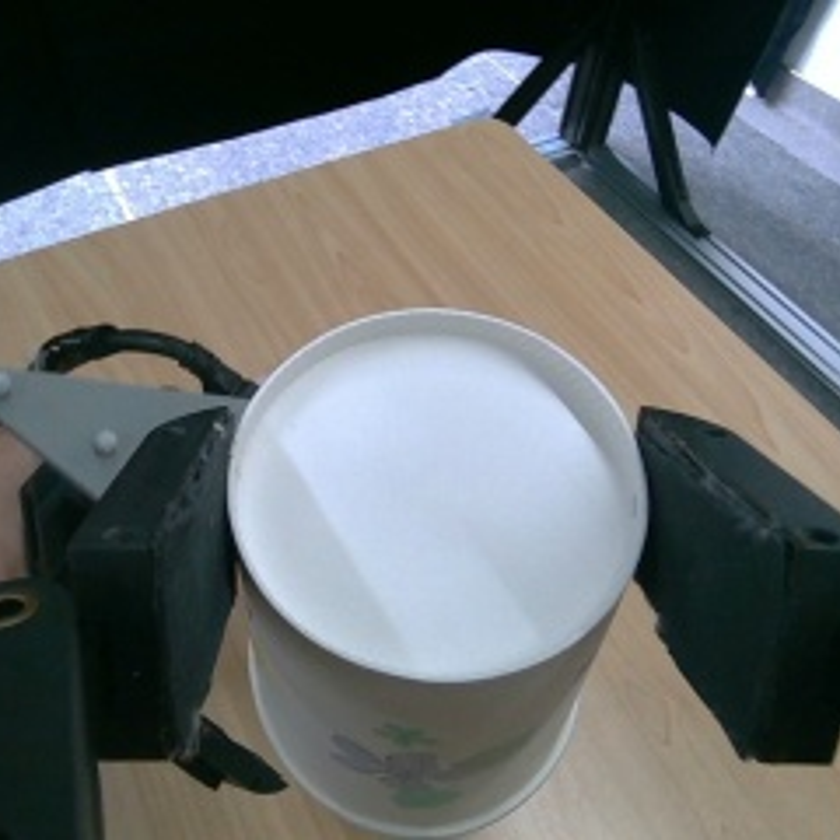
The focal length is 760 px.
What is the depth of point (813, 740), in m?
0.07
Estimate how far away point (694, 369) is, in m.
0.49
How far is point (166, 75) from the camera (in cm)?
127.4
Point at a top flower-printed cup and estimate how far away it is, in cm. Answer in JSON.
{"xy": [432, 526], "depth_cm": 8.9}
